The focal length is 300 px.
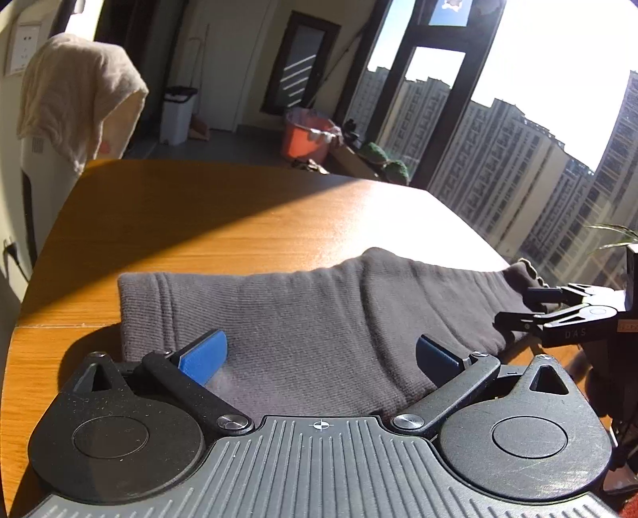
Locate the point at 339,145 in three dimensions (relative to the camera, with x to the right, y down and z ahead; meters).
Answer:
(0.150, -0.945, 2.254)

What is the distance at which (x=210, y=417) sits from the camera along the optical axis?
0.205 feet

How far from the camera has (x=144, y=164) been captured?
0.336 meters

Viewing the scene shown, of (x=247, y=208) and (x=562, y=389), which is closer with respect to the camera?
(x=562, y=389)

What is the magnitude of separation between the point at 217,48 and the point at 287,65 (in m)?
0.620

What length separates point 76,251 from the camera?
17.0cm

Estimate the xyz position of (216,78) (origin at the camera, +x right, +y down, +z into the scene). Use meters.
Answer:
(-0.843, -1.505, 1.979)

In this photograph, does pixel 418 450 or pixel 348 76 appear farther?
pixel 348 76

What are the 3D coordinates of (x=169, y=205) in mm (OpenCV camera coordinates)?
(-151, -58, 268)

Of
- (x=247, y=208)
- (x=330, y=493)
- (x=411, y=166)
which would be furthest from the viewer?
(x=411, y=166)

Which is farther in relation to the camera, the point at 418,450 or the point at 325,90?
the point at 325,90

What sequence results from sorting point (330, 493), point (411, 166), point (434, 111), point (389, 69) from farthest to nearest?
point (389, 69) → point (411, 166) → point (434, 111) → point (330, 493)

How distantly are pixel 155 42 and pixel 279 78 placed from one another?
1265 millimetres

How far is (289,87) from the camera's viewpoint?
2.232 metres

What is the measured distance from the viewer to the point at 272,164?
2284 millimetres

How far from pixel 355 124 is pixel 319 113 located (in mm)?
331

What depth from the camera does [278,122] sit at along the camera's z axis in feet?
7.849

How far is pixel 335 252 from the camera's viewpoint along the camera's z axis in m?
0.289

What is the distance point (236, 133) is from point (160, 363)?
2627 millimetres

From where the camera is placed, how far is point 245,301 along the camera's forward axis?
0.190m

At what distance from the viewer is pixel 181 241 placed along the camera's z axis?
227 mm

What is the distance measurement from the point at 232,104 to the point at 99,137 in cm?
219.8

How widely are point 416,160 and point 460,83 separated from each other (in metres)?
0.596
